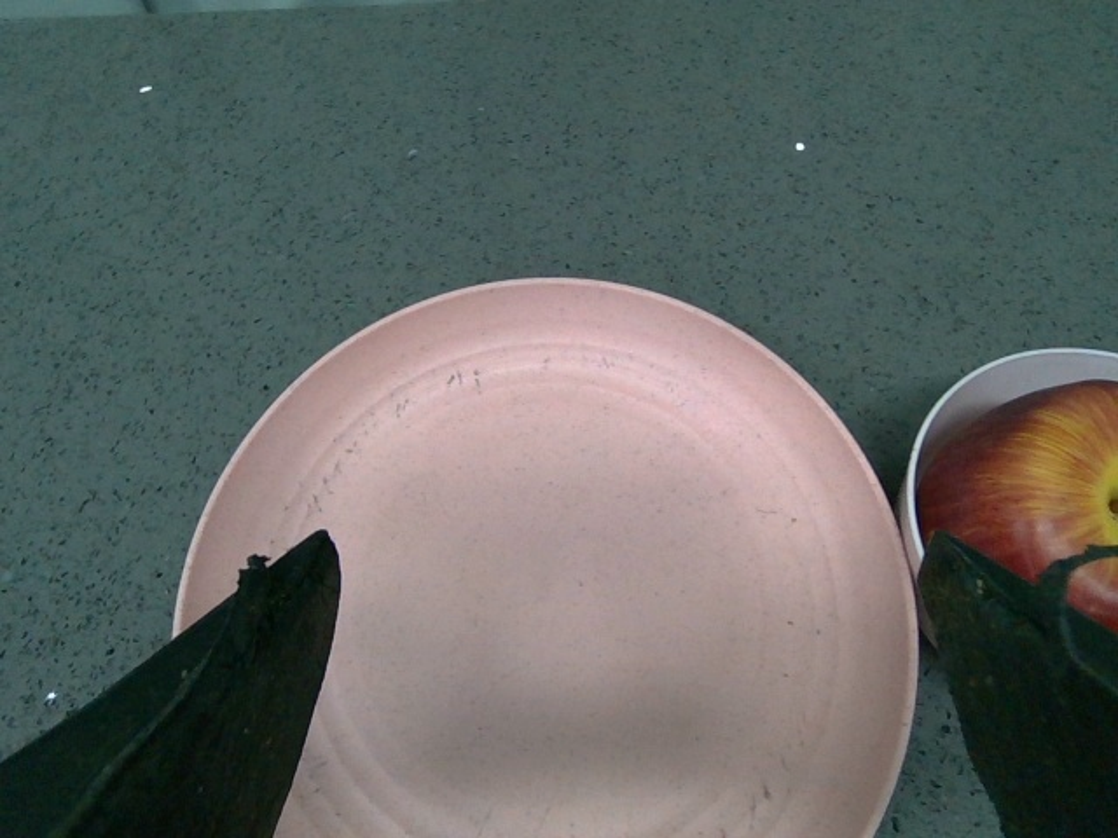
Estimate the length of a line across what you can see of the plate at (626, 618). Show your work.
Real span ≈ 22.1 cm
Edges: (187, 558), (904, 558)
Apparent span = 904 - 187 = 717 px
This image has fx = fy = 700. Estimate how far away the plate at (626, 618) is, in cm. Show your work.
Depth = focal length × real span / apparent span = 700 × 22.1 / 717 = 21.6 cm
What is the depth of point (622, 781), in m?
0.207
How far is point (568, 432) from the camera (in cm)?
25.6
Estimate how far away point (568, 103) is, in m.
0.351
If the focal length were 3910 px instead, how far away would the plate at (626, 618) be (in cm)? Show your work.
Depth = focal length × real span / apparent span = 3910 × 22.1 / 717 = 120.5 cm
